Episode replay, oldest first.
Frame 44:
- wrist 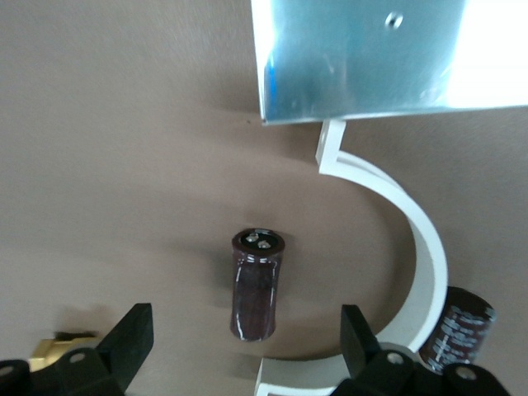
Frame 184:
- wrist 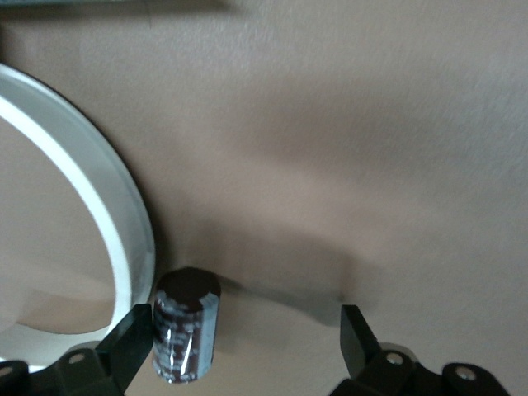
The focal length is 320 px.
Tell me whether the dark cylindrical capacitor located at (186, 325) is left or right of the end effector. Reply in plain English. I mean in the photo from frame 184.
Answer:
The dark cylindrical capacitor located at (186, 325)? left.
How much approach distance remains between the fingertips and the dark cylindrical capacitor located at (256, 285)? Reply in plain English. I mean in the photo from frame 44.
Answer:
Approximately 0.013 meters.
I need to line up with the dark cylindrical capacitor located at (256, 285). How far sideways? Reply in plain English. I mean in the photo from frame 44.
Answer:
Approximately 0.005 meters right.
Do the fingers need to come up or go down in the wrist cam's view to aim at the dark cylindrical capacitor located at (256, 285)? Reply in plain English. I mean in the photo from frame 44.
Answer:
Go up to aim at the dark cylindrical capacitor located at (256, 285).
